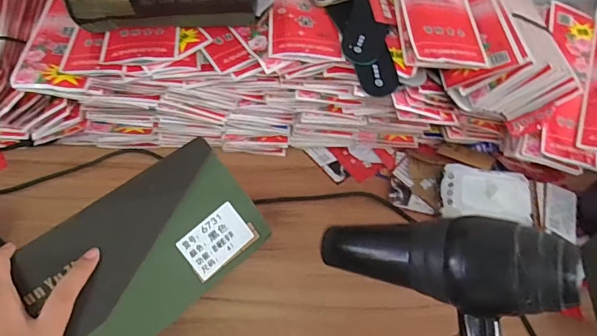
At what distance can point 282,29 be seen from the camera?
68.9 cm

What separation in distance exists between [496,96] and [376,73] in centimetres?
21.9

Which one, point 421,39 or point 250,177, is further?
point 250,177

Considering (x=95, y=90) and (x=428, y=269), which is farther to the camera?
(x=95, y=90)

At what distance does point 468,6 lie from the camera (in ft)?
2.44

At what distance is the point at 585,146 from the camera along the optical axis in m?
0.74

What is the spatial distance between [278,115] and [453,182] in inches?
13.12

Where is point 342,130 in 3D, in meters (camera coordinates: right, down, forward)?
(0.082, -0.071, 0.814)

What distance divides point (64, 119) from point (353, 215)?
54.1 centimetres

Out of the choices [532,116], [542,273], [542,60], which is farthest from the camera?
[532,116]

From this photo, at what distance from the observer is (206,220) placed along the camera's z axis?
1.385 feet

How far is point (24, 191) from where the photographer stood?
2.572 feet

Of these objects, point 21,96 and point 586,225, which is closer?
point 21,96

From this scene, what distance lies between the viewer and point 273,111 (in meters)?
0.77

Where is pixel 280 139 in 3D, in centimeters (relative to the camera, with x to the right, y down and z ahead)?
(-3.5, -5.5, 82.8)

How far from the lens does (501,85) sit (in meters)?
0.71

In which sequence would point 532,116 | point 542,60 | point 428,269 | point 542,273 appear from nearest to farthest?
point 542,273 < point 428,269 < point 542,60 < point 532,116

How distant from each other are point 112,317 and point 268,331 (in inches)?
13.37

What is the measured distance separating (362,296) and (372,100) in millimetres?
316

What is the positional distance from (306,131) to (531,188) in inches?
16.36

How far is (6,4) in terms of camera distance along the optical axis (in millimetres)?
788

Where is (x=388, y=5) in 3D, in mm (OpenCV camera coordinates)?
(156, -281, 740)

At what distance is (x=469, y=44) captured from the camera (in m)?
0.69
